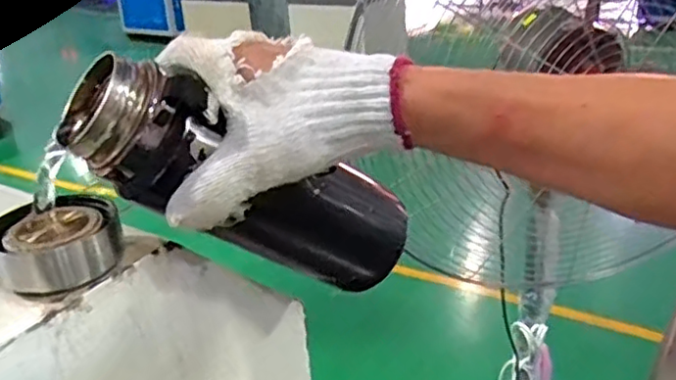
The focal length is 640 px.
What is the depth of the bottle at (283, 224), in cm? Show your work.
Edges: (67, 101), (405, 242)
Real size: about 23.4 cm
Size in pixels = sqrt((405 - 67)^2 + (242 - 101)^2) = 366 px
Distance from the camera = focal length * real size / size in pixels = 640 * 23.4 / 366 = 40.9 cm
